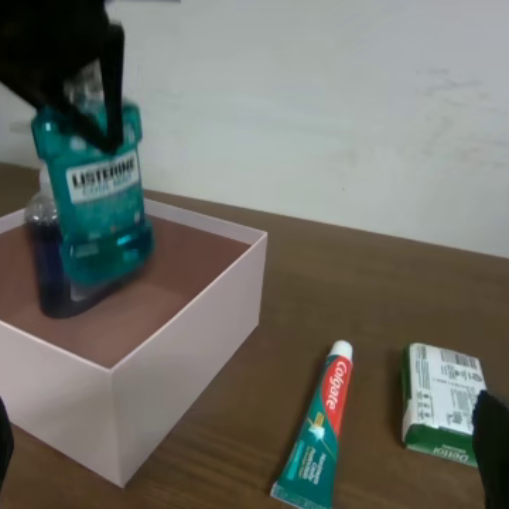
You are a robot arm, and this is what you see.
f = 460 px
- Vertical fingertip aim correction toward the toothpaste tube @ (x=301, y=488) (wrist cam): down
- range to the green mouthwash bottle from gripper tips: 27.5cm
- axial distance tip to the toothpaste tube @ (x=301, y=488): 11.1cm
- the toothpaste tube @ (x=301, y=488) left/right of gripper: right
